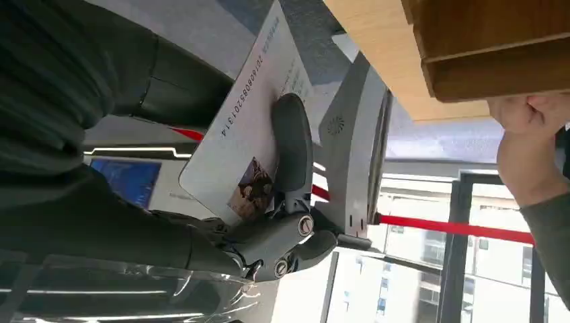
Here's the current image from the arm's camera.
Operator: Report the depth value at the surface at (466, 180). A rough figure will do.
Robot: 317 centimeters
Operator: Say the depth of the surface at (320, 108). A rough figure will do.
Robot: 241 centimeters
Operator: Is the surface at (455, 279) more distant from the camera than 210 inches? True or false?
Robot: false
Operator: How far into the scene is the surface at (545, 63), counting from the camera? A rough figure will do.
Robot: 17 centimeters
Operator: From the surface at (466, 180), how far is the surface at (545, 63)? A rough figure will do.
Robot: 352 centimeters
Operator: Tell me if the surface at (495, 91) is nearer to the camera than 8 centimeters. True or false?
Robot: false
